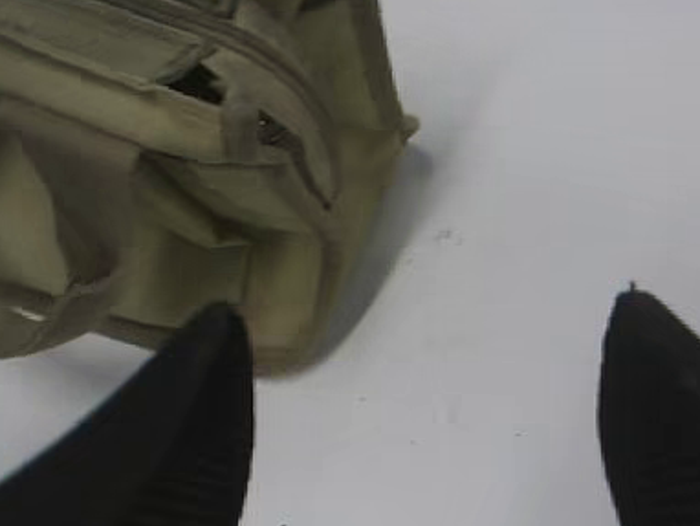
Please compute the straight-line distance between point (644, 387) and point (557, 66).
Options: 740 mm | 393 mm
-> 393 mm
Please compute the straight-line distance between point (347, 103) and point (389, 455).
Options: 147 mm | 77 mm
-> 147 mm
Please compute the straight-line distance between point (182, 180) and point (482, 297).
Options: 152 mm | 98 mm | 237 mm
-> 152 mm
